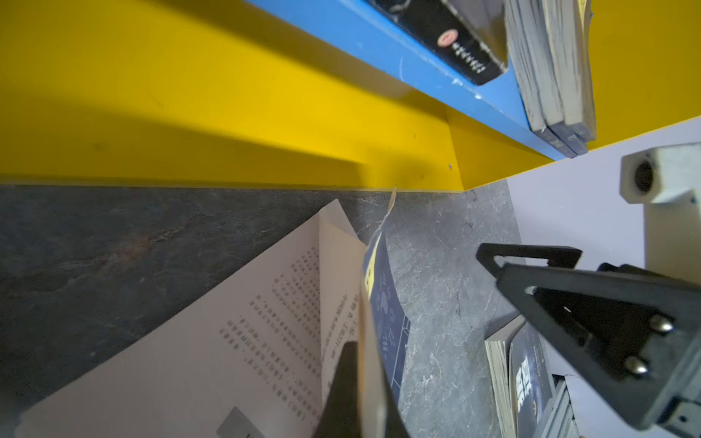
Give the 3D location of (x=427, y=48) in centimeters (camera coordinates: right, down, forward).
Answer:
(2.5, -5.3, 8.4)

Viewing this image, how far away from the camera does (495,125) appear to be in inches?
6.03

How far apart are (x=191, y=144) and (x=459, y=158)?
0.370 metres

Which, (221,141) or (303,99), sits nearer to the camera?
(221,141)

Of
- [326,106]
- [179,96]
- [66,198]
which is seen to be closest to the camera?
[66,198]

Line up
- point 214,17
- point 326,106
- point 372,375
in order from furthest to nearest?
point 326,106, point 214,17, point 372,375

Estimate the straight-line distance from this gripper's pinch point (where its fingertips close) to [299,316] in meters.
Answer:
0.099

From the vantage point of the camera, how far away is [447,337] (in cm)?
30.3

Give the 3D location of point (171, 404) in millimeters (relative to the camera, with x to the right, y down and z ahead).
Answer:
(-96, 93, 129)

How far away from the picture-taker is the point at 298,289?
18.8 cm

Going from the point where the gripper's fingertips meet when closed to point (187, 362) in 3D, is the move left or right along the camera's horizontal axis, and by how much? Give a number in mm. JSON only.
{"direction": "left", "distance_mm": 92}

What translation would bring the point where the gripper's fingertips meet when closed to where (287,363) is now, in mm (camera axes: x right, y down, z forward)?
(-46, 45, 75)

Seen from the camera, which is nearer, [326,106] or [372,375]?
[372,375]

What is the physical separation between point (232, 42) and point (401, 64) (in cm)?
15.9

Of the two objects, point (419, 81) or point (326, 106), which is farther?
point (326, 106)

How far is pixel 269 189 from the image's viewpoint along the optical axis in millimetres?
190

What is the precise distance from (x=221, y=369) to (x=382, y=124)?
255mm

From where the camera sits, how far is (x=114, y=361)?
0.119 meters

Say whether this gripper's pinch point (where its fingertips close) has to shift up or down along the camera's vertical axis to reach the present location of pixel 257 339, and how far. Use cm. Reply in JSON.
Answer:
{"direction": "down", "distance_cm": 2.6}

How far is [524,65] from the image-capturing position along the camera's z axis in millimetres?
178

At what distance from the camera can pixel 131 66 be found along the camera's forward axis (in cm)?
13.7

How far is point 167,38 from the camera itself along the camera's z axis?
152mm

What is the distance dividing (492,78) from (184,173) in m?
0.168

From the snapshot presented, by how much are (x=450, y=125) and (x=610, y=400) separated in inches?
14.40

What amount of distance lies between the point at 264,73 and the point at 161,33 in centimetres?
6.4

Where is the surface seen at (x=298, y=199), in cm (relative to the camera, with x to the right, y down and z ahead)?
(-4.7, -1.3, 20.5)

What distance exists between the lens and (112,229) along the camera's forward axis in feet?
0.420
